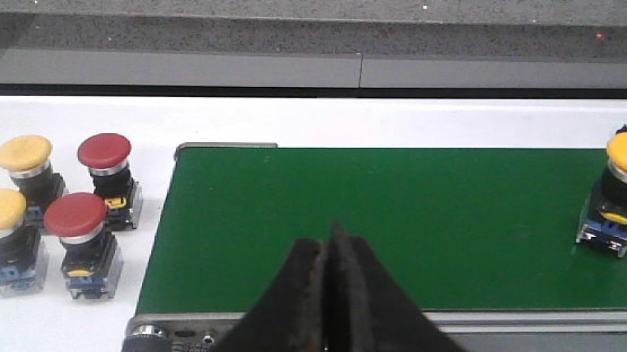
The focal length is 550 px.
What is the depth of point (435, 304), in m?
0.33
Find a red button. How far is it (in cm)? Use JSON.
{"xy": [102, 151], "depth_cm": 41.3}
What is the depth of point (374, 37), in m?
0.56
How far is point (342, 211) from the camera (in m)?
0.39
